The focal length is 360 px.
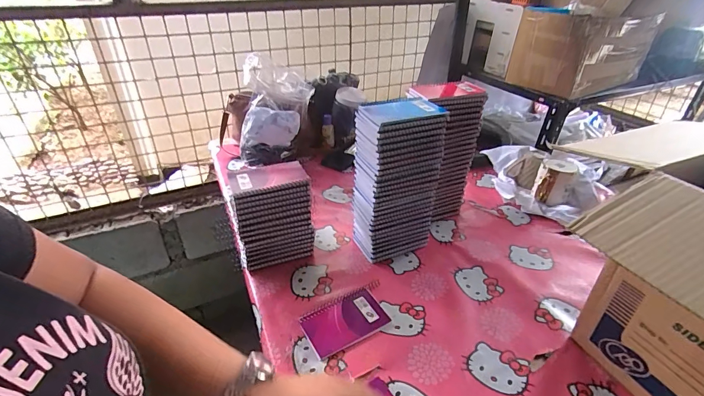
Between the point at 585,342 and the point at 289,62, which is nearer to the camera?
the point at 585,342

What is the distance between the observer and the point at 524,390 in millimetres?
497

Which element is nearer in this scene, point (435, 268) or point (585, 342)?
point (585, 342)

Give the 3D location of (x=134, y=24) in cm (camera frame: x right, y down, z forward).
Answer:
(-54.7, -43.7, 91.3)

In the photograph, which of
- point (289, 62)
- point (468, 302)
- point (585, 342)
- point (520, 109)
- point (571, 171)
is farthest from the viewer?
point (520, 109)

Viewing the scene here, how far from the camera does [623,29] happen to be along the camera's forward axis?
3.288 feet

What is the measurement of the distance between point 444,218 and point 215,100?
730 mm

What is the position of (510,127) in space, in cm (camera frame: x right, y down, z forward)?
(57.3, -25.3, 130.9)

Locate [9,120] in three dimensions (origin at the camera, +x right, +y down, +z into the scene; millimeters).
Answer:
(-853, -192, 903)

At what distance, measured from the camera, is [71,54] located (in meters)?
0.90

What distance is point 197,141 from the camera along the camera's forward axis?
1.13 meters

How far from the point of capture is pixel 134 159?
1089 millimetres

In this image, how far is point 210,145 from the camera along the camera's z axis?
112.6 centimetres

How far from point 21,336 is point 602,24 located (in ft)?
4.06

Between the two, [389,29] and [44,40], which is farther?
[389,29]

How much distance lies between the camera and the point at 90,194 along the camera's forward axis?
1.07 metres

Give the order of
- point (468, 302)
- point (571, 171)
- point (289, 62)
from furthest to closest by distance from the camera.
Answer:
point (289, 62) > point (571, 171) > point (468, 302)

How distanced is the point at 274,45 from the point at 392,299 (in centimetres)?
83.0

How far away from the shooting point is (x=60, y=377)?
21.3 centimetres

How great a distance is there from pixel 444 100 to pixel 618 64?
2.568 feet

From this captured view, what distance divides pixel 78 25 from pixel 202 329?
35.19 inches

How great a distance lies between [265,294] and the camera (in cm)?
63.0

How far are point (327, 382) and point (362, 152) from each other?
394 mm
